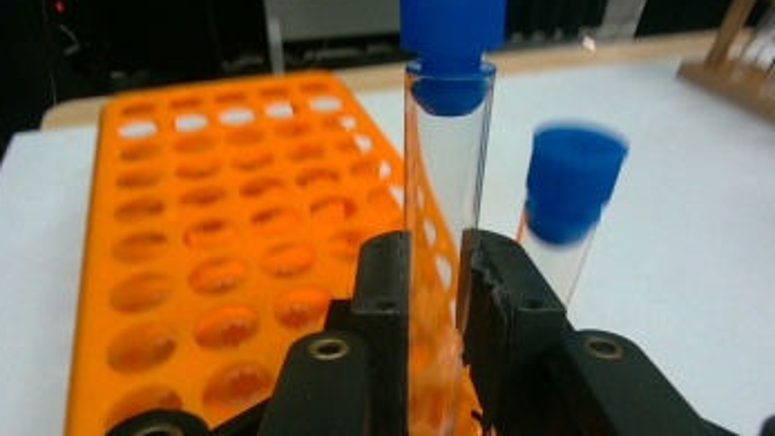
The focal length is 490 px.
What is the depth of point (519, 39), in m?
2.354
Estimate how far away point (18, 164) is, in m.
0.284
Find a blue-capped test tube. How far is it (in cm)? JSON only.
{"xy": [452, 16], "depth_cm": 5.7}
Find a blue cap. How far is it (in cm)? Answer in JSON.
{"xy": [579, 150], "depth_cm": 8.5}
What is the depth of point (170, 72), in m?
1.628
